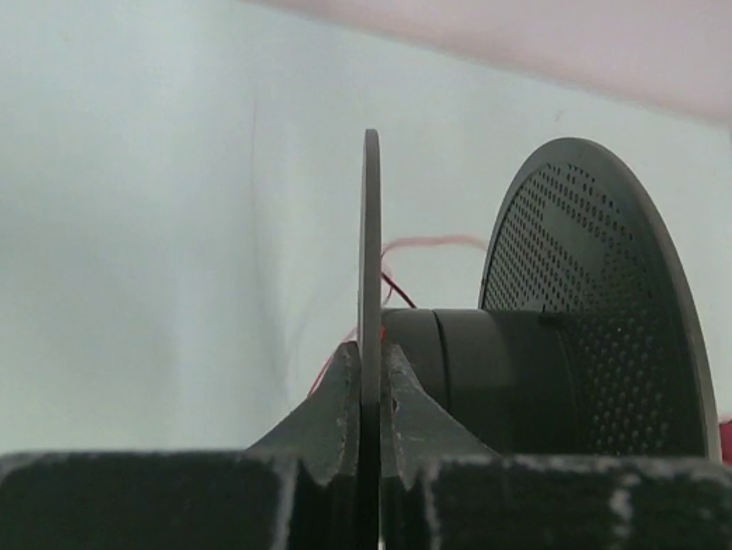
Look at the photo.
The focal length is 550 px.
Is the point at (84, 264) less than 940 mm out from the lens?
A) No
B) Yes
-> B
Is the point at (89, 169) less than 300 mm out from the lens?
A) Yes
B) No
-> B
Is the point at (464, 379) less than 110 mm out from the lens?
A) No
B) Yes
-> A
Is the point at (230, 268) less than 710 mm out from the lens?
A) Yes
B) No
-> A
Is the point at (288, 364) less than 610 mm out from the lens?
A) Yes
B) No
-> A
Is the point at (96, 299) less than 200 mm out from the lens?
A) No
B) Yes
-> A
